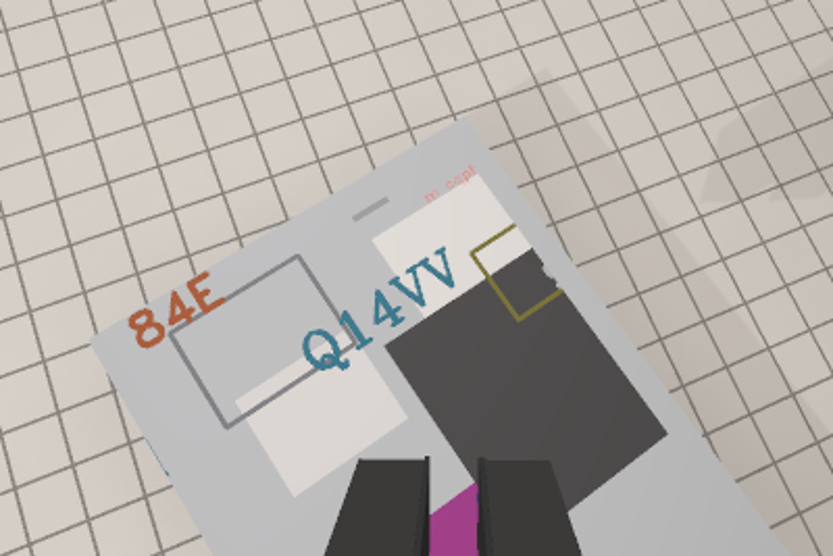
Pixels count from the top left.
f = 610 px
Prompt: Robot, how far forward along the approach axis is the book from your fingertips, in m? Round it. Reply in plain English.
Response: Approx. 0.07 m.

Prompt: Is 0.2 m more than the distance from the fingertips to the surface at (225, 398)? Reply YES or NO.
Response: YES

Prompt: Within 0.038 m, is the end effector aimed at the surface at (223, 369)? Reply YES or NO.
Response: NO

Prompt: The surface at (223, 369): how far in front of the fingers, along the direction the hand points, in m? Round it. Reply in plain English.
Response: About 0.07 m along the axis.

